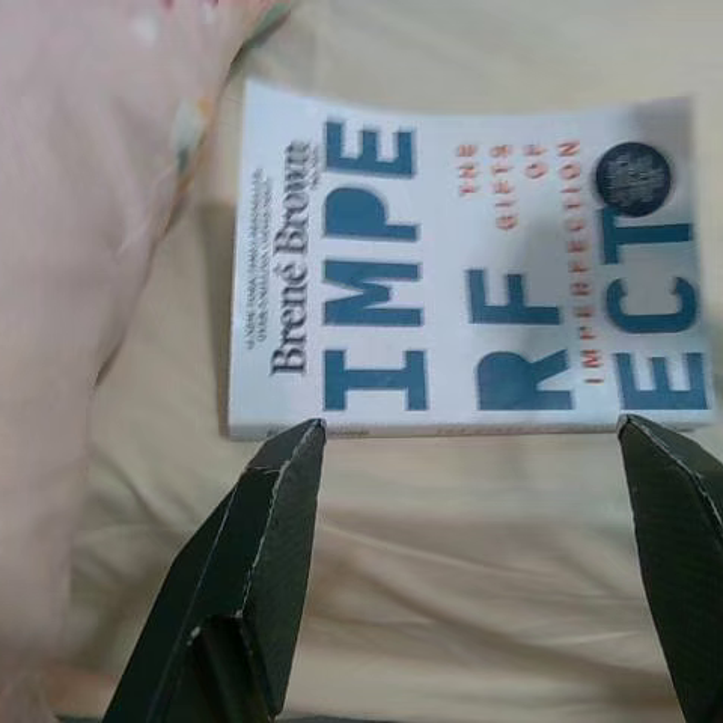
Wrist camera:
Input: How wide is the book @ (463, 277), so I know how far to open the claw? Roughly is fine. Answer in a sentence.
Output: Measured across, the book @ (463, 277) comes to 19 centimetres.
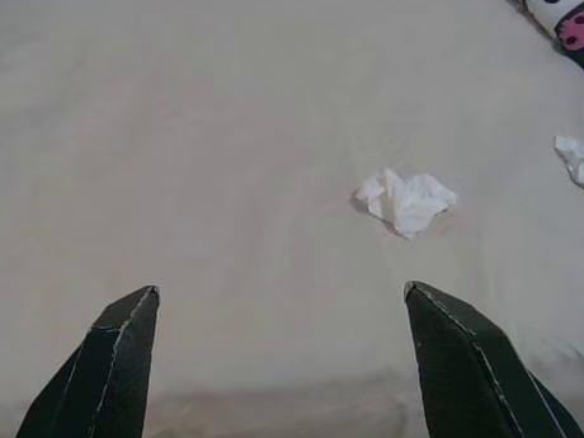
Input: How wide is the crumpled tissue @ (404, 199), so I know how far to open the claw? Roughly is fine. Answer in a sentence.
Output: Measured across, the crumpled tissue @ (404, 199) comes to 6 centimetres.
